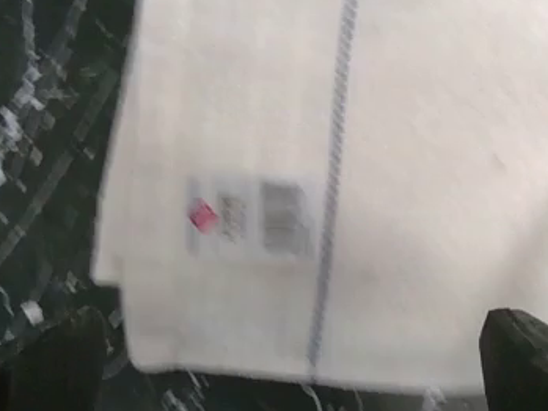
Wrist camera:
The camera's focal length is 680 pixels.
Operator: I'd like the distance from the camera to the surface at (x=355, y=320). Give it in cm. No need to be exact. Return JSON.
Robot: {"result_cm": 23}
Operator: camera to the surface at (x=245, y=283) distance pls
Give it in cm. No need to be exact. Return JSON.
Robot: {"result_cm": 23}
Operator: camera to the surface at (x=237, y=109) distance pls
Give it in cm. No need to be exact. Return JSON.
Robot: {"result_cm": 24}
